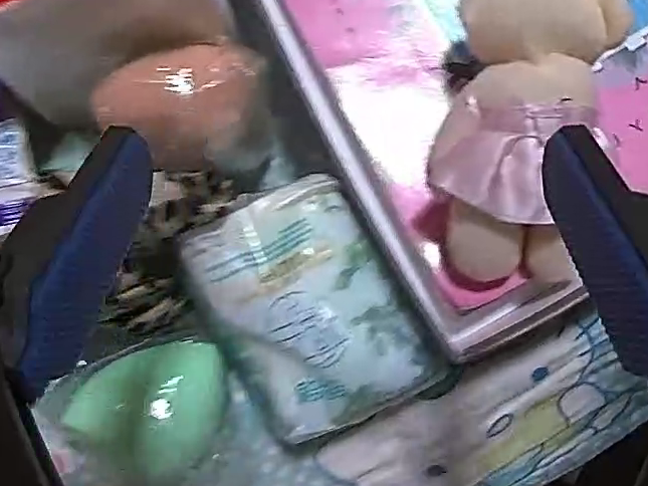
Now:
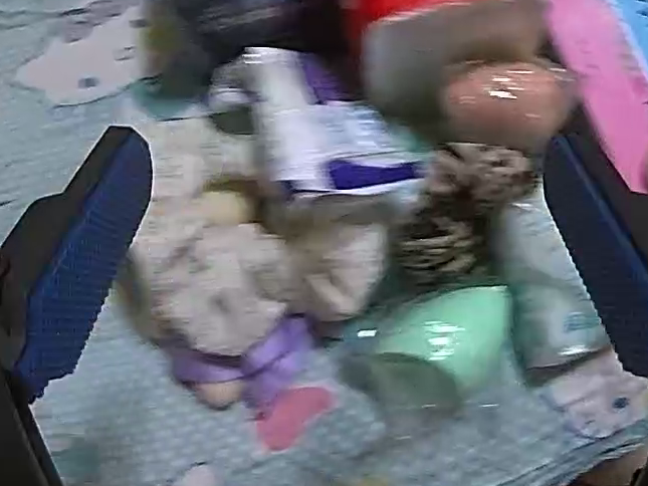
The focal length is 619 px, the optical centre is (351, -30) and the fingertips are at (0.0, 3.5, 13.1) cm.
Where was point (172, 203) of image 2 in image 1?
out of view
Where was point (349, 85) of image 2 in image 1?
[8, 101]
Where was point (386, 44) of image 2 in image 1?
out of view
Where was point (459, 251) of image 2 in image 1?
[144, 300]
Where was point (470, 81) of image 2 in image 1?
[120, 80]
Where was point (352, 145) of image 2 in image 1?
out of view
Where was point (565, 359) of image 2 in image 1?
[319, 432]
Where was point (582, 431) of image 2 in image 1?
out of view
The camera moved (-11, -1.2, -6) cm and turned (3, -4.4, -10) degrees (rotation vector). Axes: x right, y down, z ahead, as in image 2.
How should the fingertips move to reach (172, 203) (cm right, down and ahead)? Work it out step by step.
Same point in image 1: out of view, so can't triangulate
Depth by eye ≈ 20.3 cm
Right of the camera ≈ -6.4 cm
Down from the camera ≈ 8.3 cm
From the fingertips = (right, down, depth) - fingertips = (-6.4, 8.3, 20.3) - (0.0, 3.5, 13.1) = (-6.4, 4.8, 7.2) cm
Would the fingertips close on that exact spot? no
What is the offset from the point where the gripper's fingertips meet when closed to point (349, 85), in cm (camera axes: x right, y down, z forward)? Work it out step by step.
Same point in image 1: (8, 101)
Lens distortion: too large to triangulate
Depth by eye ≈ 26.5 cm
Right of the camera = (x - centre x) · depth / focal length = (349 - 351) · 26.5 / 619 = -0.1 cm
Down from the camera = (y - centre y) · depth / focal length = (85 - (-30)) · 26.5 / 619 = 4.9 cm
From the fingertips = (right, down, depth) - fingertips = (-0.1, 4.9, 26.5) - (0.0, 3.5, 13.1) = (-0.1, 1.4, 13.4) cm
Would the fingertips close on that exact spot? no
